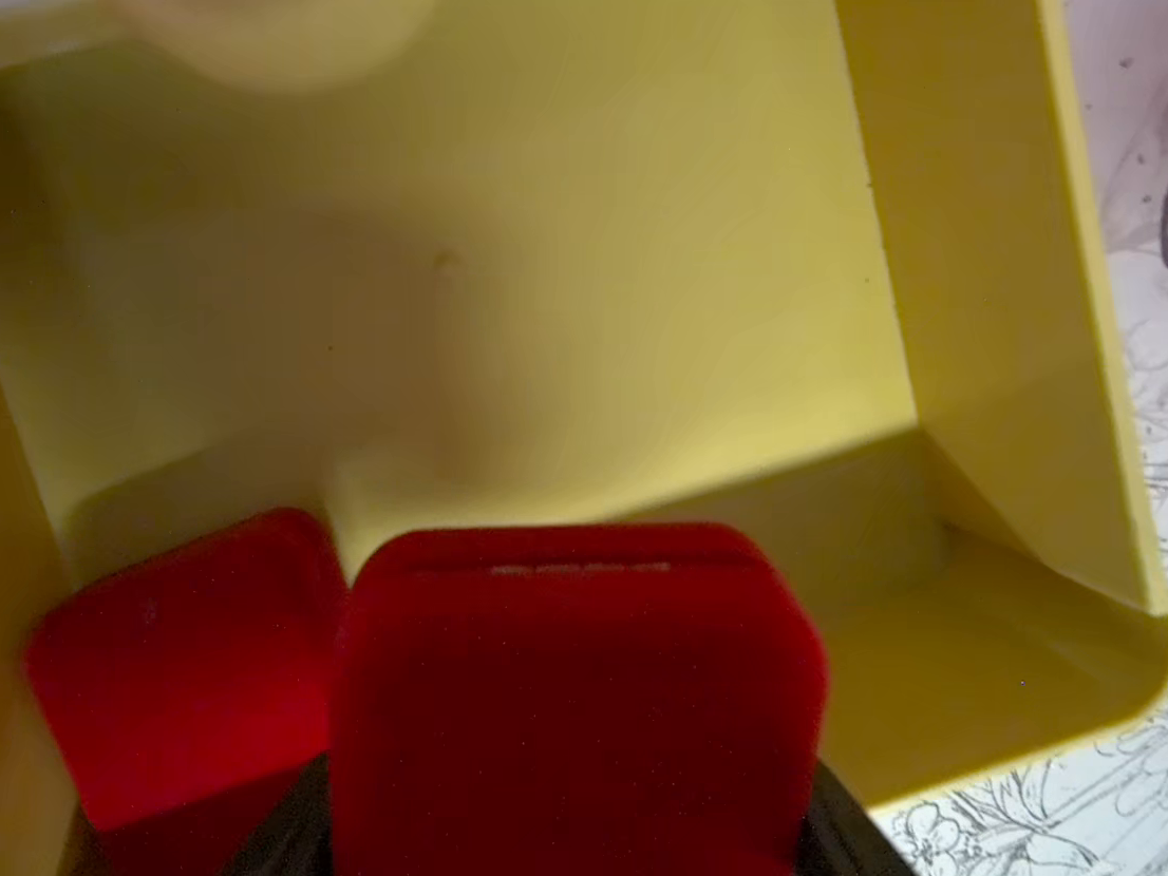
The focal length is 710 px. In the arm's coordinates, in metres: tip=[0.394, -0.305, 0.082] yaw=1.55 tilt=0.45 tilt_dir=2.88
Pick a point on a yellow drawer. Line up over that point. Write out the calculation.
Yellow drawer: at (677, 255)
Where the gripper would land: (538, 622)
Error right in the image ~ 0.030 m
Error up in the image ~ 0.077 m
Image right, in the arm's axes = (cos(yaw), sin(yaw)) = (cos(1.55), sin(1.55)) = (0.021, 1.000)
Image up, in the arm's axes = (-sin(yaw), cos(yaw)) = (-1.000, 0.021)
Move = error right * image right + error up * image up = 0.030 * (0.021, 1.000) + 0.077 * (-1.000, 0.021) = (-0.076, 0.032) m
Goal = tip + move = (0.394, -0.305) + (-0.076, 0.032) = (0.318, -0.273) m
Distance to move = sqrt((-0.076)**2 + 0.032**2) = 0.082 m
Lined up before the move (within 0.02 m)? 0.082 >= 0.02, so no
